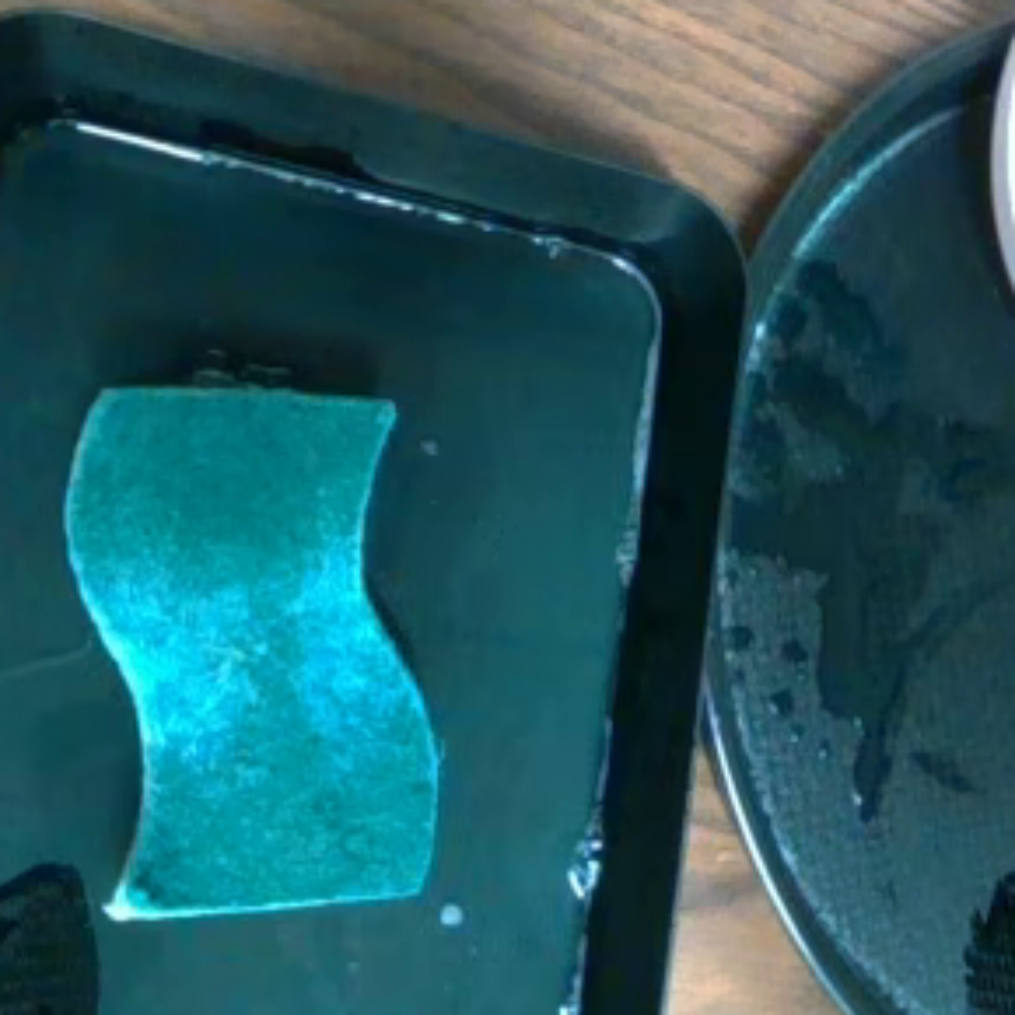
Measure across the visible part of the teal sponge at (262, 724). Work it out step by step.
Actual span ≈ 11.4 cm
Edge pixels: (223, 391), (284, 909)
Span in pixels = √((284 - 223)² + (909 - 391)²) = 522 px
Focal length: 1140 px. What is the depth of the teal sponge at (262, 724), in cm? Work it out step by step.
Depth = focal length · actual span / span in pixels = 1140 · 11.4 / 522 = 24.9 cm
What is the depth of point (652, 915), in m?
0.28
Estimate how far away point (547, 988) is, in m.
0.29
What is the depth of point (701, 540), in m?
0.29
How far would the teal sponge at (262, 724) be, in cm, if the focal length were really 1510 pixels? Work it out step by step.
Depth = focal length · actual span / span in pixels = 1510 · 11.4 / 522 = 33.0 cm
